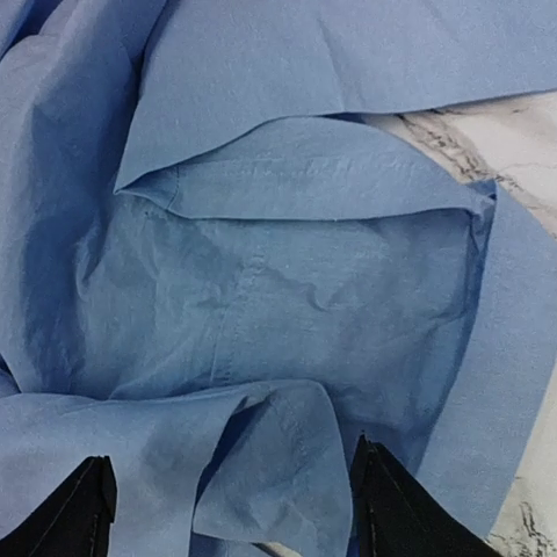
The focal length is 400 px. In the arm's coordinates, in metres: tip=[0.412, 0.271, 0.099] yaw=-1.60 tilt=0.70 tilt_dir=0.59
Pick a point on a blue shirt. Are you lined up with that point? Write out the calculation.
Blue shirt: pixel (323, 464)
Going straight down, the gripper lands at: (286, 425)
Gap right in the picture ≈ 0.014 m
Gap up in the picture ≈ -0.018 m
Picture right, in the arm's axes = (cos(yaw), sin(yaw)) = (cos(-1.60), sin(-1.60)) = (-0.029, -1.000)
Picture up, in the arm's axes = (-sin(yaw), cos(yaw)) = (1.000, -0.029)
Move = gap right · picture right + gap up · picture up = 0.014 · (-0.029, -1.000) + (-0.018) · (1.000, -0.029) = (-0.018, -0.013) m
New position = tip + move = (0.412, 0.271) + (-0.018, -0.013) = (0.394, 0.258) m
Distance to move = √((-0.018)² + (-0.013)²) = 0.022 m
Lined up (within 0.02 m)? 0.022 ≥ 0.02, so no
